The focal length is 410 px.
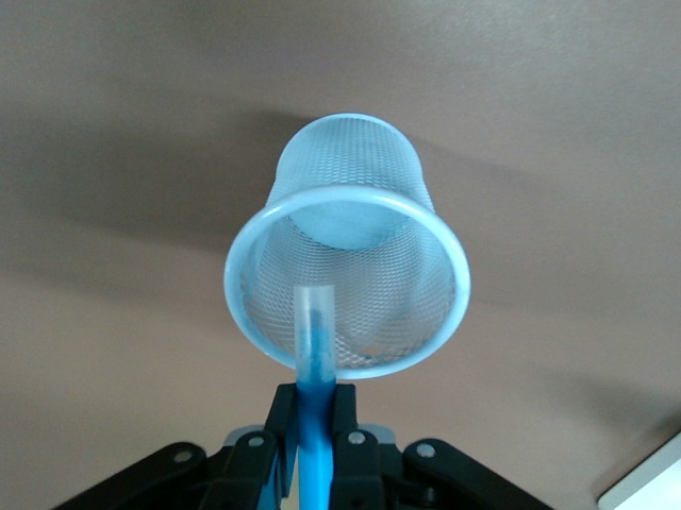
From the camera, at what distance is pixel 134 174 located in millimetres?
228

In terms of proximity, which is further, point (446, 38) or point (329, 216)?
point (329, 216)

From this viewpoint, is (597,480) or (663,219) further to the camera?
(597,480)

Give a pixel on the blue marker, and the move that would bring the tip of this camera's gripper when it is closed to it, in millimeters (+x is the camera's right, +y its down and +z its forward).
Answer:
[316,376], offset (2, -19, -23)

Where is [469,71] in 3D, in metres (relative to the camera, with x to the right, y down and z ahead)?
(0.060, -0.087, 0.193)

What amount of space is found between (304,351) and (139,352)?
220mm

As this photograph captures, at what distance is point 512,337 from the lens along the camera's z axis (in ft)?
0.933

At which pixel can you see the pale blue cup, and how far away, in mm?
[346,244], 241 mm

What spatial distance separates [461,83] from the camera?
19.6cm

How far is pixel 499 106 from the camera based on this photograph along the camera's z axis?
20.1cm

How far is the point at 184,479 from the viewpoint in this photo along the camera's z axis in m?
0.103

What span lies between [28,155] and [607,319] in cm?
36.6

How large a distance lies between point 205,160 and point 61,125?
0.076 m

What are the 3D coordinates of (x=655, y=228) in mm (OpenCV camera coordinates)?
(180, -16, 235)

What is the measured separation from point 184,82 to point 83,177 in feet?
0.281

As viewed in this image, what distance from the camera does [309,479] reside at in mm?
141

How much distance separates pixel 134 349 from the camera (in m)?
0.305

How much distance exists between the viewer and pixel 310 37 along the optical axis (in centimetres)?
18.8

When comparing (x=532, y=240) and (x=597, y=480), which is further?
(x=597, y=480)
